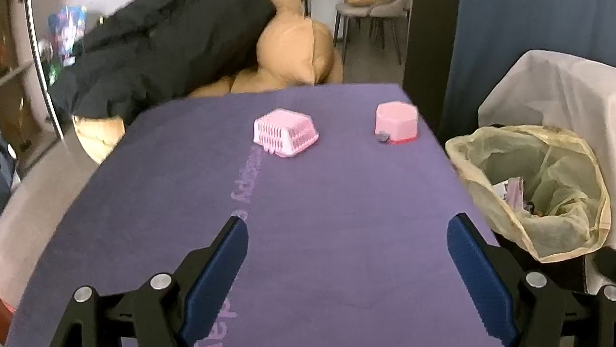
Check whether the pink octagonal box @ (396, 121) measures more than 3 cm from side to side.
yes
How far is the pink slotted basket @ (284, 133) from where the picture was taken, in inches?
It's 14.8 in away.
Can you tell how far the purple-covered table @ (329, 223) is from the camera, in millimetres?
Roughly 292 mm from the viewpoint.
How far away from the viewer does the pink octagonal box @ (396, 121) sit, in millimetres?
Around 399 mm.
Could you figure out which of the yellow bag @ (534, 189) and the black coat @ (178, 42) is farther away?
That's the black coat.
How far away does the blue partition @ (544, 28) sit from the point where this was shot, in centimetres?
Roughly 49.5 cm from the viewpoint.
